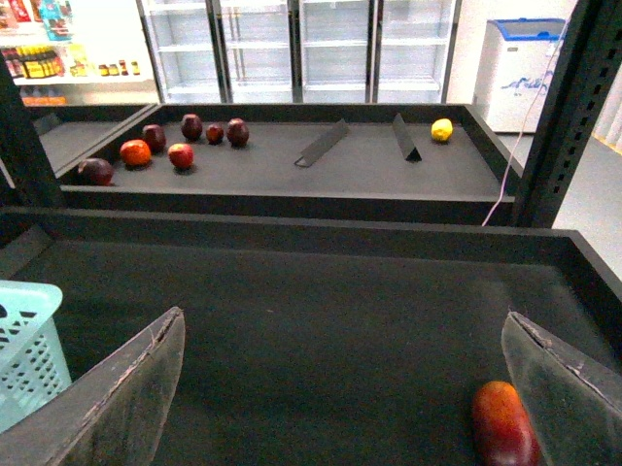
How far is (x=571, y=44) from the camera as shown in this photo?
0.60 meters

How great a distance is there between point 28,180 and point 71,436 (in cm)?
99.3

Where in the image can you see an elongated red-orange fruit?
(504, 423)

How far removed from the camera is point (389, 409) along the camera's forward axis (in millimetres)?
516

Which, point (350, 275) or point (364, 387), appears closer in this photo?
point (364, 387)

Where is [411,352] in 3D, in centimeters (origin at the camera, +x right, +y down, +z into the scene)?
(15.5, 17.8, 59.6)

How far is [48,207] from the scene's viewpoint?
34.85 inches

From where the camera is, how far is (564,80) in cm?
62.2

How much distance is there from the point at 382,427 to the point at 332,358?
12.7 cm

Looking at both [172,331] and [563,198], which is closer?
[172,331]

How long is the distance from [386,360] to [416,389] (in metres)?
0.06

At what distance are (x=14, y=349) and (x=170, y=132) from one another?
3.921ft

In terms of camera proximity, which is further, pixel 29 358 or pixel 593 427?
pixel 29 358

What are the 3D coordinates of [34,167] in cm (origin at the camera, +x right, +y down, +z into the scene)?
(-60.5, -15.4, 83.8)

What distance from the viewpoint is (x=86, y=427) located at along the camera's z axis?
63 mm

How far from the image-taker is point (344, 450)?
472mm

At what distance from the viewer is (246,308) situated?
685 millimetres

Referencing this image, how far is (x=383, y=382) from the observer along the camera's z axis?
0.55 meters

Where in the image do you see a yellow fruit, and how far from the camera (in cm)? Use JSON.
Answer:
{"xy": [442, 129], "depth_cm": 129.3}
